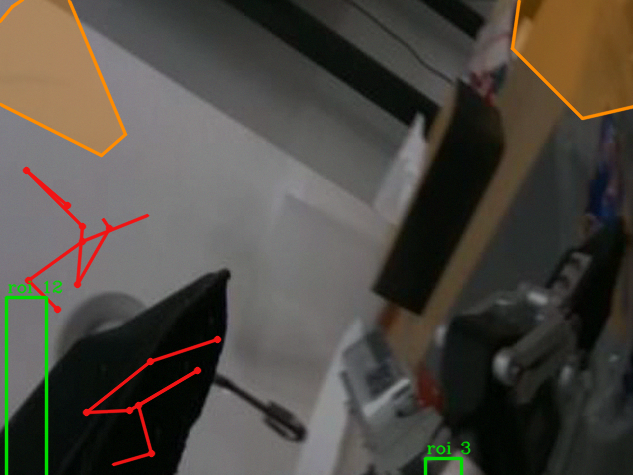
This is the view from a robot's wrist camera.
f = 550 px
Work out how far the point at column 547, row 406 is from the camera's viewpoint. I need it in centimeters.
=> Depth: 22.1 centimetres.
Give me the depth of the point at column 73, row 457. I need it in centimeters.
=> Roughly 7.5 centimetres from the viewpoint.
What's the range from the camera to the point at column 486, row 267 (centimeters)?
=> Roughly 58.4 centimetres from the viewpoint.
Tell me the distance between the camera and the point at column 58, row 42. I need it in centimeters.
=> I'd say 88.5 centimetres.
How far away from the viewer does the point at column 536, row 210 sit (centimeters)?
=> Approximately 50.7 centimetres.
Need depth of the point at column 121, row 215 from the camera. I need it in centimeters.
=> About 101.7 centimetres.
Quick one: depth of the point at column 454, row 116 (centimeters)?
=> Maybe 64.8 centimetres.
